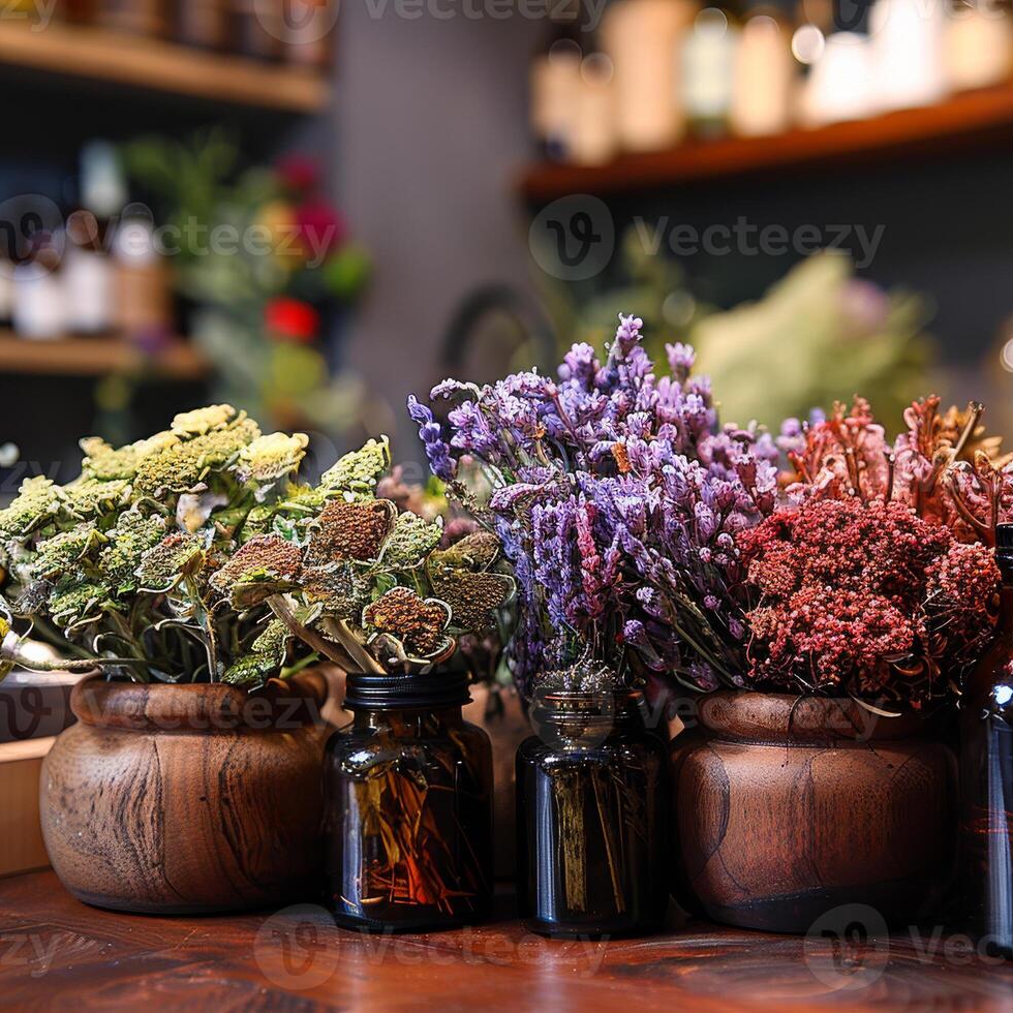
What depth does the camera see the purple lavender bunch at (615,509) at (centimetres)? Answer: 69.9
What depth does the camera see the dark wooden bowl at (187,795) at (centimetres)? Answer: 70.7
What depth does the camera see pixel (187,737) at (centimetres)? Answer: 71.3
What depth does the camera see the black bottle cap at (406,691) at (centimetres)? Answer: 69.3
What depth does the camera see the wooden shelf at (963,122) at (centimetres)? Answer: 169.8
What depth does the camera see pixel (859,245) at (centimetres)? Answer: 197.4
